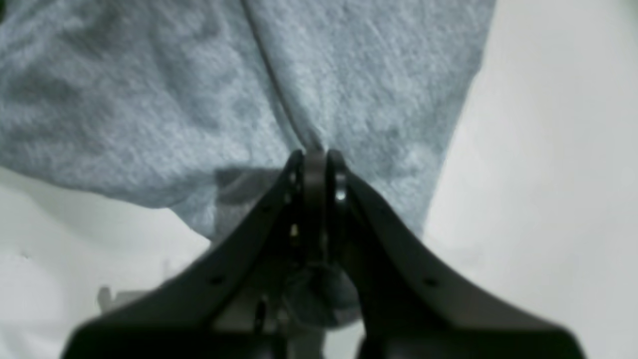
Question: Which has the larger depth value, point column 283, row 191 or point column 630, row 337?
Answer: Point column 630, row 337

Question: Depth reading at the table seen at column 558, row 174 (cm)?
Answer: 17.4 cm

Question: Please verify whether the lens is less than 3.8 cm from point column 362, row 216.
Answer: No

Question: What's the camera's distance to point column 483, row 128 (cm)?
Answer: 16.4 cm

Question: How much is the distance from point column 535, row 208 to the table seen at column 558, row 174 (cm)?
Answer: 2.8 cm

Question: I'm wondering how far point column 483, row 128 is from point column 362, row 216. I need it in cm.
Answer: 12.6 cm

